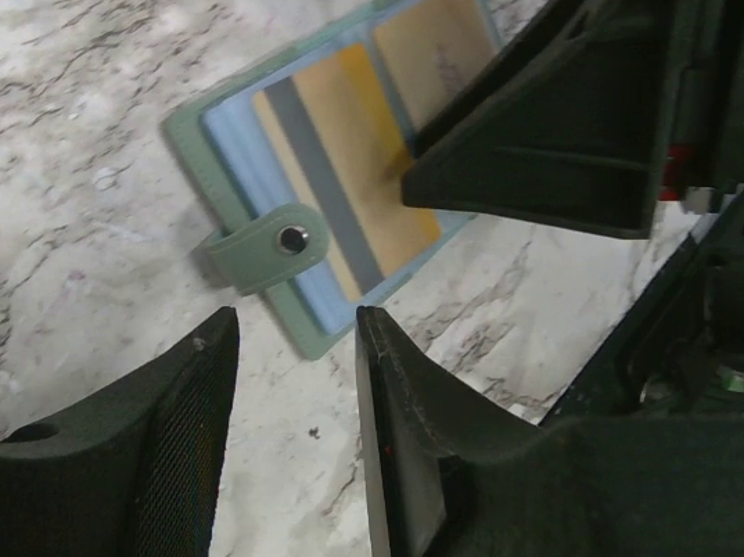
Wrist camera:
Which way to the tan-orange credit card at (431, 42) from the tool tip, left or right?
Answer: Right
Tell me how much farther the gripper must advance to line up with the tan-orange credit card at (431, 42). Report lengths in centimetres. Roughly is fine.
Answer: 14 centimetres
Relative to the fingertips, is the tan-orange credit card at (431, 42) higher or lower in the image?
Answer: Higher
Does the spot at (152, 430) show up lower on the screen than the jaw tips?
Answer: Yes
